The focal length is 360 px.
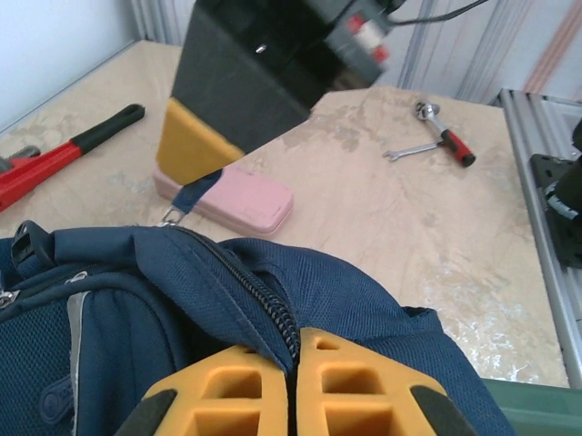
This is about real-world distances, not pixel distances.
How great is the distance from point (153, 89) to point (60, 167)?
0.715 ft

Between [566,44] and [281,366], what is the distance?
2.489ft

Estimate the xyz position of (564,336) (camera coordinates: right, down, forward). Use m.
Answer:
(0.262, 0.112, 0.334)

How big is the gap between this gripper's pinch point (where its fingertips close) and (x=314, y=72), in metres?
0.09

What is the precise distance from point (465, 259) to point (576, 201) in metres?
0.15

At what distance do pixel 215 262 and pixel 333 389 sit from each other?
4.4cm

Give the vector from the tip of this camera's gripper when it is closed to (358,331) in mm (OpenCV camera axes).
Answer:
(19, -1, 13)

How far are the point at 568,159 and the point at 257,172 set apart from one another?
444 millimetres

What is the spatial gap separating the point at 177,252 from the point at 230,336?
3.3 centimetres

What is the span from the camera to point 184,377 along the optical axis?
68 mm

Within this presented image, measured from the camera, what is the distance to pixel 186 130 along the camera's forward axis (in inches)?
5.20

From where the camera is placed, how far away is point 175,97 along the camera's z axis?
130 mm

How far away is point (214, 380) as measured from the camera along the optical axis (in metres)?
0.07

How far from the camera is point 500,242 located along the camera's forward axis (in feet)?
1.34

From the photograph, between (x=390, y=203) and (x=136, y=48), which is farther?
(x=136, y=48)

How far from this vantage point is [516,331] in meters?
0.33

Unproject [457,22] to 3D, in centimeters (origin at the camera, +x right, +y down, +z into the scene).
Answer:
(28.9, -33.3, 60.0)

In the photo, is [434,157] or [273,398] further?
[434,157]

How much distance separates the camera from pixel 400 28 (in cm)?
62.9

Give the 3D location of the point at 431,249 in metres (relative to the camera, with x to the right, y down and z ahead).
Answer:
(0.159, 0.035, 0.394)

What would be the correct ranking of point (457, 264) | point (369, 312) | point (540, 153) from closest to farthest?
1. point (369, 312)
2. point (457, 264)
3. point (540, 153)

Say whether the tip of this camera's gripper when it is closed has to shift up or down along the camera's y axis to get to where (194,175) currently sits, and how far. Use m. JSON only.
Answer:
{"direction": "up", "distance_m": 0.051}

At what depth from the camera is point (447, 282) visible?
1.200ft

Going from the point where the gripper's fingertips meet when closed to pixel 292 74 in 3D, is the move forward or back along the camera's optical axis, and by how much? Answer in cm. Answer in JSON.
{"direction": "forward", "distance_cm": 3.0}

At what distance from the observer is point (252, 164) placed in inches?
18.83

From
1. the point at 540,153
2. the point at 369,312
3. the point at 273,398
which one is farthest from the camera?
the point at 540,153

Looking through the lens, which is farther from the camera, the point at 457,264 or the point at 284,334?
the point at 457,264
